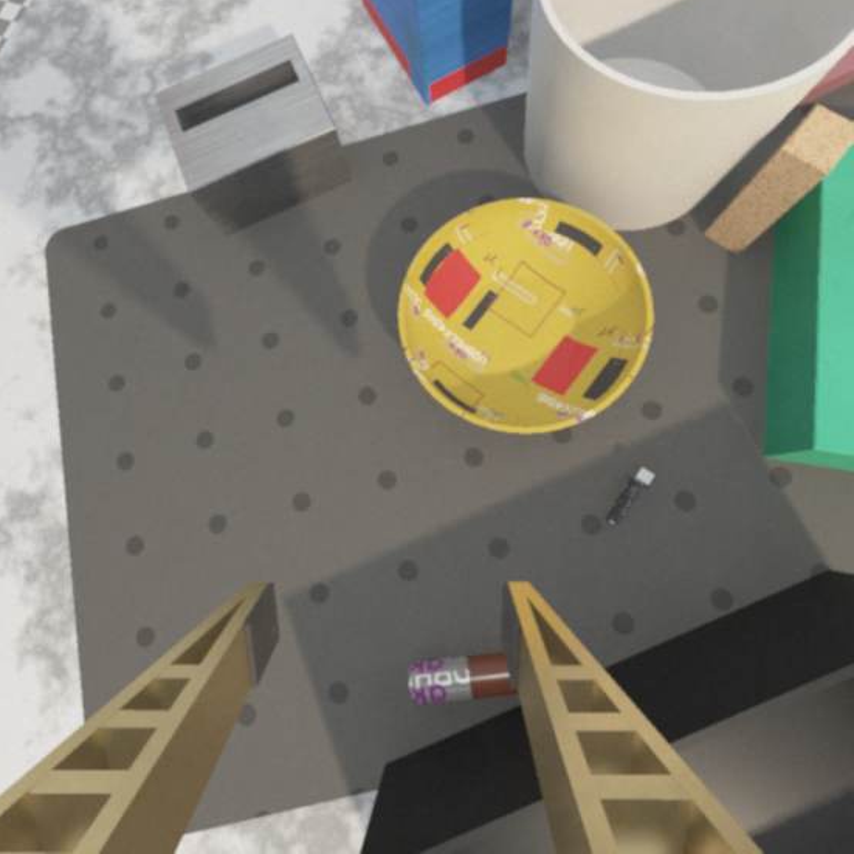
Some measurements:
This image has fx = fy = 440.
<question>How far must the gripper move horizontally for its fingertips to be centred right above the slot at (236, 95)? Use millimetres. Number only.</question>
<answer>219</answer>
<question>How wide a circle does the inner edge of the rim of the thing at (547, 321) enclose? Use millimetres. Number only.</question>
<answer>94</answer>
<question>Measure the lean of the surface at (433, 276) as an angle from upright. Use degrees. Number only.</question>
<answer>43</answer>
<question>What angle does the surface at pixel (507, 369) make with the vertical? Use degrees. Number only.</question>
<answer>90</answer>
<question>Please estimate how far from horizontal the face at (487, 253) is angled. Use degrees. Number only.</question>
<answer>39</answer>
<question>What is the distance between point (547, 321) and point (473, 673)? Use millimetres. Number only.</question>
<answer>145</answer>
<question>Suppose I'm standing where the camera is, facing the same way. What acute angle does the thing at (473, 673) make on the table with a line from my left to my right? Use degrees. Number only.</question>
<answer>8</answer>
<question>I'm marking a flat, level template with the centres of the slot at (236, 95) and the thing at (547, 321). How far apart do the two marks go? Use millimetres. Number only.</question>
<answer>161</answer>
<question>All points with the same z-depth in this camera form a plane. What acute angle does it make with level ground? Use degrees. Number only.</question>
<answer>11</answer>
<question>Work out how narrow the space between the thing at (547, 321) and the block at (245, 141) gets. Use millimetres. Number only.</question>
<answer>65</answer>
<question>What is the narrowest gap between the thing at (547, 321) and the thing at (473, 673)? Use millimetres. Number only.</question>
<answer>82</answer>
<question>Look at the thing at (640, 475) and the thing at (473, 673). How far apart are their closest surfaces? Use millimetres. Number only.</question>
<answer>55</answer>
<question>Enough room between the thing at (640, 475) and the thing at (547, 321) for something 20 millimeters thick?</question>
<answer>yep</answer>
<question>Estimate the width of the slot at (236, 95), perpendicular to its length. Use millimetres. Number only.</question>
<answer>13</answer>
